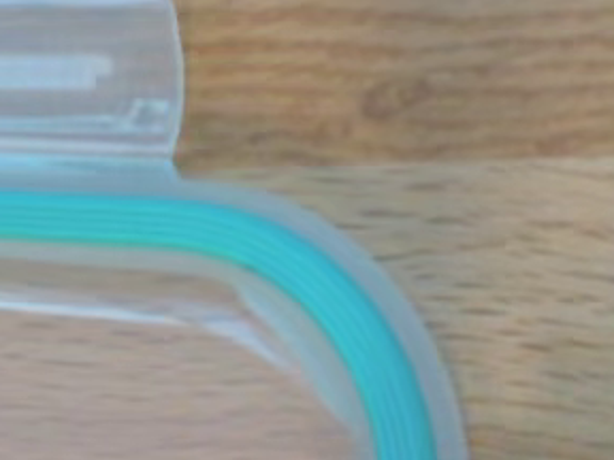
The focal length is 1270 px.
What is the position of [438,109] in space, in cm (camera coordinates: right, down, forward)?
(1.6, -1.5, 15.7)

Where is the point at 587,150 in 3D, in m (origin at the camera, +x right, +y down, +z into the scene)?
(0.032, -0.009, 0.151)

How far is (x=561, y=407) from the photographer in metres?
0.153

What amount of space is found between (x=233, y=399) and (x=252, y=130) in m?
0.035

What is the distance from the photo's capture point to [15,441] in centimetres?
17.8

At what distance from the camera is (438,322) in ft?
0.516

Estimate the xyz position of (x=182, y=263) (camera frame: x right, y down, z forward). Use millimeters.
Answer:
(-16, 4, 167)

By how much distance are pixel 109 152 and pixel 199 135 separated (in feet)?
0.044

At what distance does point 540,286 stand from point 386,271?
0.018 metres

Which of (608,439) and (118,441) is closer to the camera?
(608,439)

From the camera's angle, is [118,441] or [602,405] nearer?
[602,405]

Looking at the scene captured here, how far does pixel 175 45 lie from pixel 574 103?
0.052m

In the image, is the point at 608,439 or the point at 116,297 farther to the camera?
the point at 116,297

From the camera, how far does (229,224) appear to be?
164 mm

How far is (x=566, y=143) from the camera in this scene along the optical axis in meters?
0.152

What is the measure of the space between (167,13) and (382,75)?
3.1cm

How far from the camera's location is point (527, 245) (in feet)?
0.504

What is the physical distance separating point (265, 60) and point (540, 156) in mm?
37

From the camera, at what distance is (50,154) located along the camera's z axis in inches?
6.90

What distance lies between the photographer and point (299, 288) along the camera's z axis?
6.35 inches

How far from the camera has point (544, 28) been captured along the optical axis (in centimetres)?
15.3
